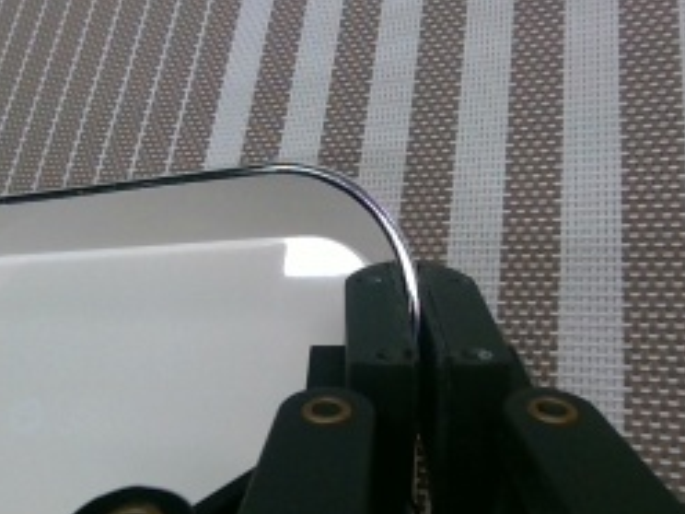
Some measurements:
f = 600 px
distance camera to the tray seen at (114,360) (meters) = 0.132
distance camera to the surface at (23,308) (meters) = 0.156
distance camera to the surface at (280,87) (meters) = 0.161
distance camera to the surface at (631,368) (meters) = 0.104
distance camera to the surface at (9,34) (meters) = 0.224
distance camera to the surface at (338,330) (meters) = 0.106
